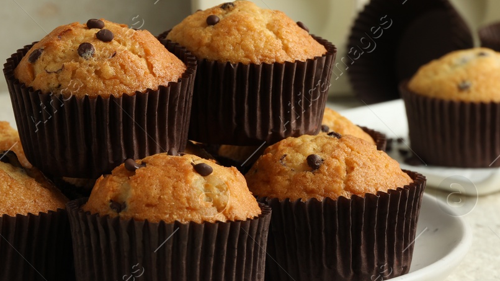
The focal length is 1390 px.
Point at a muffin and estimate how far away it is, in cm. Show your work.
Pixel: (169, 234)
Opposite edges: (72, 239), (267, 231)
Size in the image = √((267 - 72)² + (239 - 231)²) = 195 px
Real size ≈ 7.0 cm
Depth = focal length · real size / size in the image = 1390 · 7.0 / 195 = 49.9 cm
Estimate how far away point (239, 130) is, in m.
0.560
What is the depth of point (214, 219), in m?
0.498
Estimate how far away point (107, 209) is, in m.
0.503
